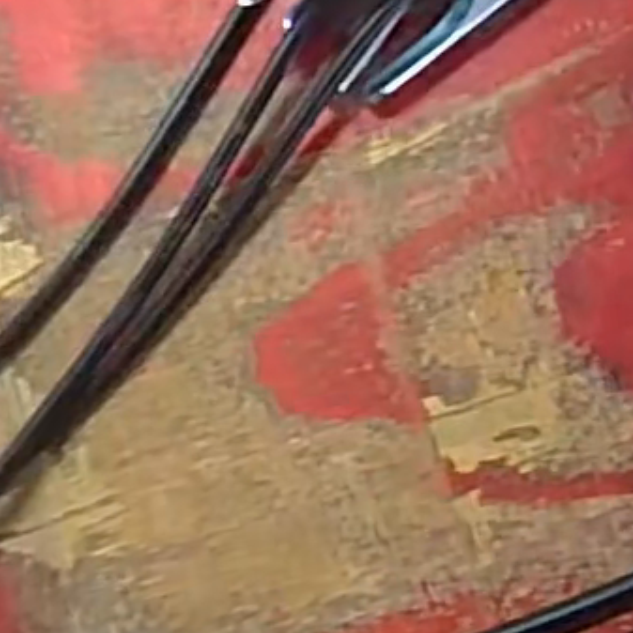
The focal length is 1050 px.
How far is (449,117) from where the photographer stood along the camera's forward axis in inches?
18.03

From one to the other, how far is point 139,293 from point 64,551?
4.62 inches

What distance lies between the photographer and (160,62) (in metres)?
0.484

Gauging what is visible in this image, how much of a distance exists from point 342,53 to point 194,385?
0.522ft

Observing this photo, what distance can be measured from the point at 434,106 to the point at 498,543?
19.1 cm

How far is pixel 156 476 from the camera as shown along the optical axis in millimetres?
464

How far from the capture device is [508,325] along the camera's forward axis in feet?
1.454

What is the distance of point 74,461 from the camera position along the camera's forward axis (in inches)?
18.55

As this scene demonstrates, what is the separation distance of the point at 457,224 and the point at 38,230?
0.627ft

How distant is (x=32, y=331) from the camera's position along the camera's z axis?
1.581ft

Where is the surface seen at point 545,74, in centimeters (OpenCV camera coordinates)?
(10.0, -10.6, 45.3)

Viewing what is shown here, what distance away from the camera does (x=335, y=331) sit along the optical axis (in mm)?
456

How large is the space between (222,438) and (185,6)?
7.80 inches

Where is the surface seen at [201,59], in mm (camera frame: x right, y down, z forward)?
(-52, -116, 476)

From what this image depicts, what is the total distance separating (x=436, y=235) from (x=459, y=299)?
30 mm

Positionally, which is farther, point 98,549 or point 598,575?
point 98,549

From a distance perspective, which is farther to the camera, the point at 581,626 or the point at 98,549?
the point at 98,549

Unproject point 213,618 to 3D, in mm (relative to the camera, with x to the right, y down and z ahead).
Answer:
(-43, 128, 450)

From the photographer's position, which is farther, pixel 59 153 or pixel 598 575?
pixel 59 153

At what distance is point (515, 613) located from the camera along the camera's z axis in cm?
43.0

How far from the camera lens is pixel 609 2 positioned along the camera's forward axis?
450 mm
